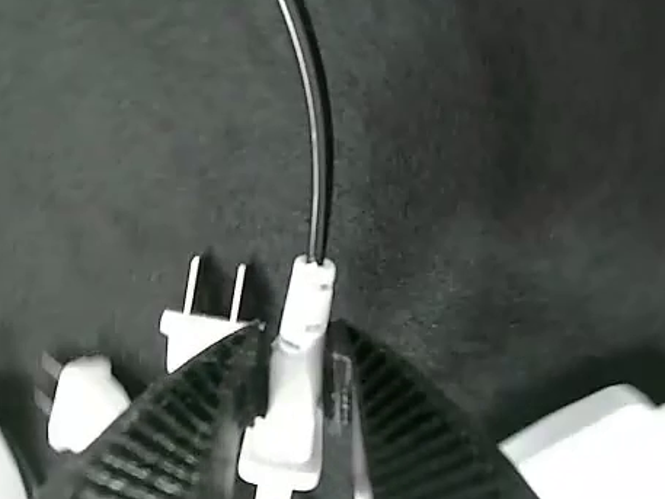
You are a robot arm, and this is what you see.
How far is pixel <121, 179> from where the picture was taken?
A: 6.7 in
B: 4.2 in
A
From where this photo was taken, how far away is pixel <601, 245>?
A: 1.1 in
B: 1.9 in
C: 5.5 in
D: 3.3 in
C
In terms of depth, which comes first from the camera: pixel <495, 221> or pixel <114, 488>?
A: pixel <114, 488>
B: pixel <495, 221>
A
how far away is pixel <435, 301> from the camera in this shot
A: 24.8 in
B: 12.3 in
C: 3.0 in
D: 6.1 in
D
